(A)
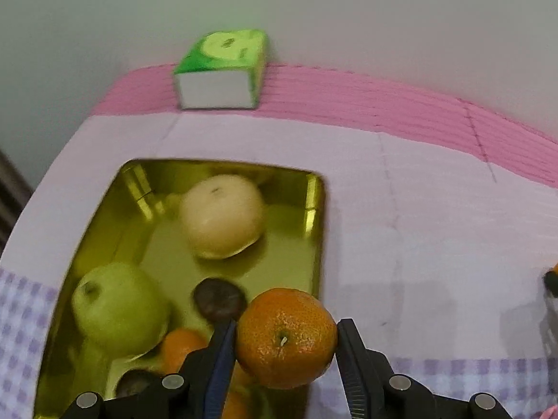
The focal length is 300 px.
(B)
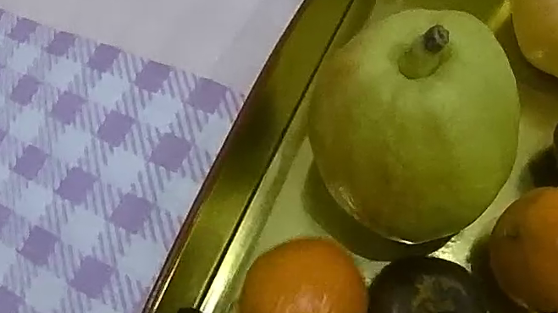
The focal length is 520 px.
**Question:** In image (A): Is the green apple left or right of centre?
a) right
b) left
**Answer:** b

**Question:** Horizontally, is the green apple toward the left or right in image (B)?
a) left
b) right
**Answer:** b

